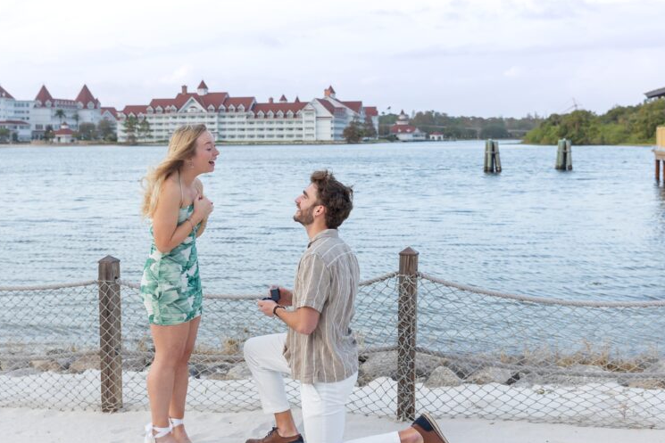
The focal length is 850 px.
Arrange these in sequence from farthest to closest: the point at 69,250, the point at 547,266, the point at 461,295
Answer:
the point at 69,250, the point at 547,266, the point at 461,295

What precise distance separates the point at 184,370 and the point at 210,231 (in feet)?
76.6

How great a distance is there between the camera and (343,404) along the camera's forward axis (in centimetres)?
486

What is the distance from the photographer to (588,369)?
25.6 feet

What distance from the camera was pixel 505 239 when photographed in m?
25.8

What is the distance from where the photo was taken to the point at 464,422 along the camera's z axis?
233 inches

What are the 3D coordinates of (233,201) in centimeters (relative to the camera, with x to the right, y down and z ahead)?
(-483, -96, 4137)

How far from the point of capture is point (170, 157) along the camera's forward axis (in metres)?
4.67

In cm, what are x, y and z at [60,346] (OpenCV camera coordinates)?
(-331, 152, 1029)

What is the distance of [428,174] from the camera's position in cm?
6807

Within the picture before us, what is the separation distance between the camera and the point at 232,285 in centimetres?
1757

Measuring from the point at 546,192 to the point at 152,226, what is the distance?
141 feet

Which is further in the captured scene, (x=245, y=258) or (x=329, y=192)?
(x=245, y=258)

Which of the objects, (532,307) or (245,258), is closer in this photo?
(532,307)

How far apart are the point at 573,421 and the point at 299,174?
6531cm

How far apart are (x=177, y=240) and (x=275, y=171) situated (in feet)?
232

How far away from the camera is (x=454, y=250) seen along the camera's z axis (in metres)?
23.5

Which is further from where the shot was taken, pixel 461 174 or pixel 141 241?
pixel 461 174

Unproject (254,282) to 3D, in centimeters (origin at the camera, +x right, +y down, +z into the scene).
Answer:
(-164, 128, 1793)

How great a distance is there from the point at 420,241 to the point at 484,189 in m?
25.0

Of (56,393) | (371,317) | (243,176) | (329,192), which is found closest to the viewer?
(329,192)

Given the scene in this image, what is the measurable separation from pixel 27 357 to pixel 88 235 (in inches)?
848

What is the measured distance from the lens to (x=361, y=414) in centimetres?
609
